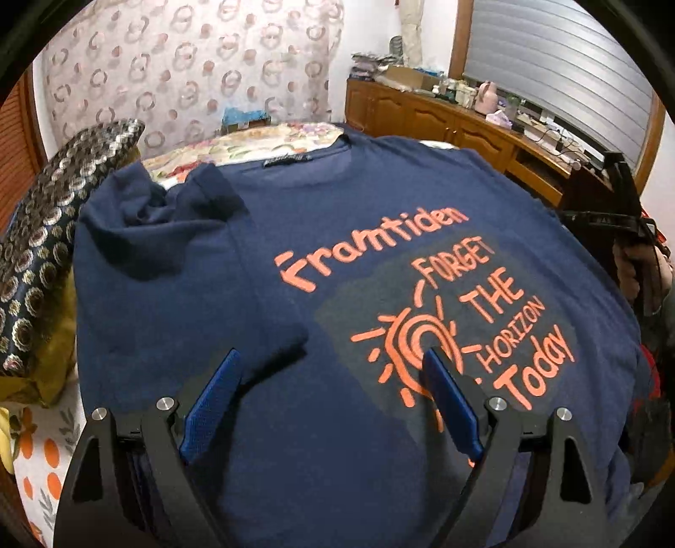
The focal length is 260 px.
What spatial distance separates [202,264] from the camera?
170 millimetres

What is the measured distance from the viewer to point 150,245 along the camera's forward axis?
14.7cm

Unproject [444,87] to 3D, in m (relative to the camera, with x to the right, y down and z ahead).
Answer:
(0.820, -1.419, 1.345)

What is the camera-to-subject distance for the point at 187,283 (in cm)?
15.8

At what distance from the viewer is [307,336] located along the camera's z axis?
0.480 feet

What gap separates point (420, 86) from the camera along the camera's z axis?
131.2 cm

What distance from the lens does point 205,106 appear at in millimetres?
1400

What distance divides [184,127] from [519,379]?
2.15 m

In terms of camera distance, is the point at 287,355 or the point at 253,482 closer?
the point at 253,482

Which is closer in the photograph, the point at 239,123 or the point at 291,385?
the point at 291,385

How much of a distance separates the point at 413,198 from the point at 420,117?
5.096ft

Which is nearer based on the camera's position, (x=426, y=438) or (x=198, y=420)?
(x=198, y=420)

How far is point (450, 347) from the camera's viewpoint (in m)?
0.15

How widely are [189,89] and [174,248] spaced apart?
6.352 ft

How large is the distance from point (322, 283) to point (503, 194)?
1.018 ft

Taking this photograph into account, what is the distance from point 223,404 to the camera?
9.0 cm

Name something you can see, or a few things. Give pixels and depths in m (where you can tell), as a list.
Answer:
- patterned cushion (55, 236)
- navy T-shirt (295, 261): 0.182 m

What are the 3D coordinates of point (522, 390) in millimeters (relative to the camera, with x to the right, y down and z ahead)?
(126, 71, 126)
